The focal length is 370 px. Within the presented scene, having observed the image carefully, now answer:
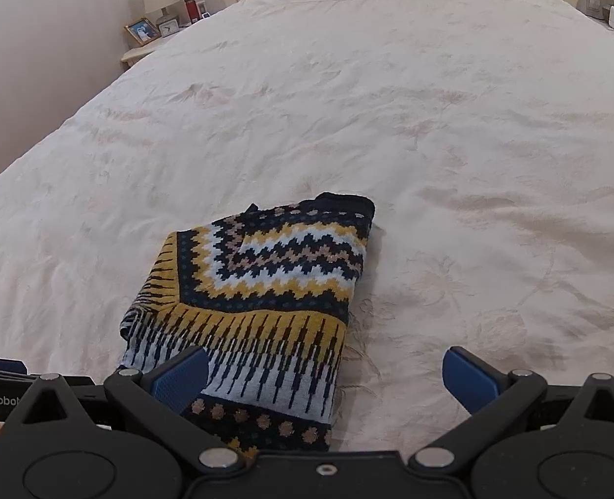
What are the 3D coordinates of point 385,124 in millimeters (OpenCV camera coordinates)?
(112, -184, 502)

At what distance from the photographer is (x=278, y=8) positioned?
1027 mm

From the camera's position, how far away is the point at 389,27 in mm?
772

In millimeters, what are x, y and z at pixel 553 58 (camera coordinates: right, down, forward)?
(522, -428, 572)

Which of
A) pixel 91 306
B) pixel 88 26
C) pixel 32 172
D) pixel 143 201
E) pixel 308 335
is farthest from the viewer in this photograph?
pixel 88 26

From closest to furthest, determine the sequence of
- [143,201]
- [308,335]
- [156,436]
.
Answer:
1. [156,436]
2. [308,335]
3. [143,201]

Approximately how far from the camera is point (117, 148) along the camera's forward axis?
0.62m

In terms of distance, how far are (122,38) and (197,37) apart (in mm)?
796

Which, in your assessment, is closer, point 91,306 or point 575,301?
point 575,301

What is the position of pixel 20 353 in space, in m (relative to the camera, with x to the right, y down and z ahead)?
(-0.407, 0.137, 0.378)

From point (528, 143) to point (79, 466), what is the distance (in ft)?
1.76

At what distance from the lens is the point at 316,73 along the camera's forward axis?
2.171 feet

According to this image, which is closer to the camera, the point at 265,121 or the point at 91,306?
the point at 91,306

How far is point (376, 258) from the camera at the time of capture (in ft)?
1.15

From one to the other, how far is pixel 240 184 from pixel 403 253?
0.800 feet

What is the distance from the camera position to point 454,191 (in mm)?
391

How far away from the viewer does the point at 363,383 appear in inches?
10.82

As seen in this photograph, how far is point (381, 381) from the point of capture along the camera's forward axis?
0.27 m

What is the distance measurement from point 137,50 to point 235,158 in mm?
1450

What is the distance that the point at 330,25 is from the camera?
0.83 metres

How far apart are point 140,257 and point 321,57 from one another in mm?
562

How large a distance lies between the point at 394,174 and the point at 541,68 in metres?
0.48

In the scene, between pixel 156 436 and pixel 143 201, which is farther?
pixel 143 201
